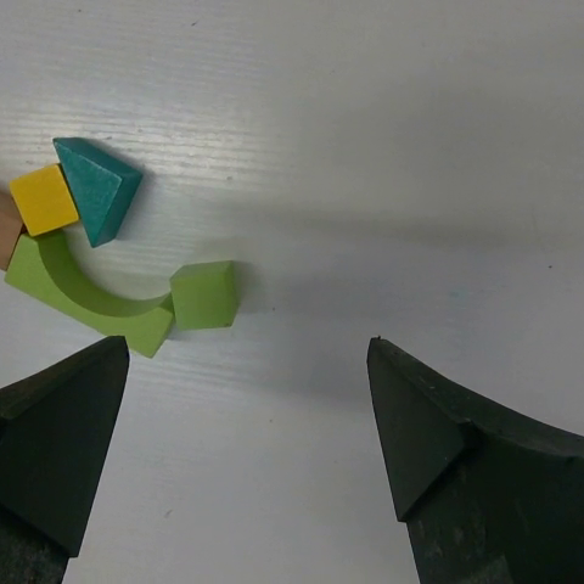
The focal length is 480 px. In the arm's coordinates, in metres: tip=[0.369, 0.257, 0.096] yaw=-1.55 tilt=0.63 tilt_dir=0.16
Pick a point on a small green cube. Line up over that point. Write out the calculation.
Small green cube: at (206, 298)
Where the gripper would land: (270, 288)
Error right in the picture ≈ -0.025 m
Error up in the picture ≈ 0.002 m
Picture right, in the arm's axes = (cos(yaw), sin(yaw)) = (cos(-1.55), sin(-1.55)) = (0.021, -1.000)
Picture up, in the arm's axes = (-sin(yaw), cos(yaw)) = (1.000, 0.021)
Move = error right * picture right + error up * picture up = -0.025 * (0.021, -1.000) + 0.002 * (1.000, 0.021) = (0.001, 0.025) m
Target = tip + move = (0.369, 0.257) + (0.001, 0.025) = (0.370, 0.282) m
Length of the move = sqrt(0.001^2 + 0.025^2) = 0.025 m
Lined up already (within 0.02 m)? 0.025 >= 0.02, so no
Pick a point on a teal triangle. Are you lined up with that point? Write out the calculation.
Teal triangle: at (102, 183)
Where the gripper would land: (270, 288)
Error right in the picture ≈ -0.066 m
Error up in the picture ≈ 0.049 m
Picture right, in the arm's axes = (cos(yaw), sin(yaw)) = (cos(-1.55), sin(-1.55)) = (0.021, -1.000)
Picture up, in the arm's axes = (-sin(yaw), cos(yaw)) = (1.000, 0.021)
Move = error right * picture right + error up * picture up = -0.066 * (0.021, -1.000) + 0.049 * (1.000, 0.021) = (0.048, 0.067) m
Target = tip + move = (0.369, 0.257) + (0.048, 0.067) = (0.417, 0.324) m
Length of the move = sqrt(0.048^2 + 0.067^2) = 0.082 m
Lined up (within 0.02 m)? 0.082 >= 0.02, so no
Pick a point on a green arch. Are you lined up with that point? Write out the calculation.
Green arch: at (43, 270)
Where the gripper would land: (270, 288)
Error right in the picture ≈ -0.097 m
Error up in the picture ≈ 0.012 m
Picture right, in the arm's axes = (cos(yaw), sin(yaw)) = (cos(-1.55), sin(-1.55)) = (0.021, -1.000)
Picture up, in the arm's axes = (-sin(yaw), cos(yaw)) = (1.000, 0.021)
Move = error right * picture right + error up * picture up = -0.097 * (0.021, -1.000) + 0.012 * (1.000, 0.021) = (0.010, 0.097) m
Target = tip + move = (0.369, 0.257) + (0.010, 0.097) = (0.379, 0.354) m
Length of the move = sqrt(0.010^2 + 0.097^2) = 0.098 m
Lined up (within 0.02 m)? 0.098 >= 0.02, so no
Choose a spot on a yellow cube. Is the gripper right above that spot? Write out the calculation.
Yellow cube: at (40, 191)
Where the gripper would land: (270, 288)
Error right in the picture ≈ -0.093 m
Error up in the picture ≈ 0.046 m
Picture right, in the arm's axes = (cos(yaw), sin(yaw)) = (cos(-1.55), sin(-1.55)) = (0.021, -1.000)
Picture up, in the arm's axes = (-sin(yaw), cos(yaw)) = (1.000, 0.021)
Move = error right * picture right + error up * picture up = -0.093 * (0.021, -1.000) + 0.046 * (1.000, 0.021) = (0.044, 0.094) m
Target = tip + move = (0.369, 0.257) + (0.044, 0.094) = (0.413, 0.351) m
Length of the move = sqrt(0.044^2 + 0.094^2) = 0.104 m
Lined up (within 0.02 m)? 0.104 >= 0.02, so no
